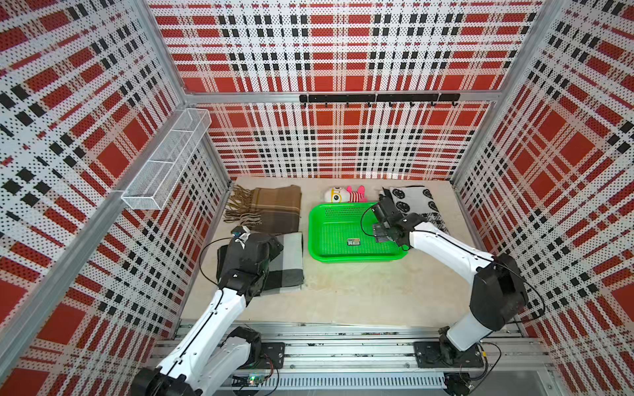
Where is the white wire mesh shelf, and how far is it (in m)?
(145, 191), 0.690 m
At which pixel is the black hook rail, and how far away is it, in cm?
(367, 98), 90.3 cm
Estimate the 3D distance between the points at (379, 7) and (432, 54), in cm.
23.6
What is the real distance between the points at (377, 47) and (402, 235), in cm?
62.4
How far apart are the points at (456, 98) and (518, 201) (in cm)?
44.0
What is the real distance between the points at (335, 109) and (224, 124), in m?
0.476
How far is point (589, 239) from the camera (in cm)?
62.8
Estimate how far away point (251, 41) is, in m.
0.786
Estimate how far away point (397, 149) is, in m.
1.157
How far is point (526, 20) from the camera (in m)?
0.754
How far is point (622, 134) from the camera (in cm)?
55.7
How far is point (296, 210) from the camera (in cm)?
110.0
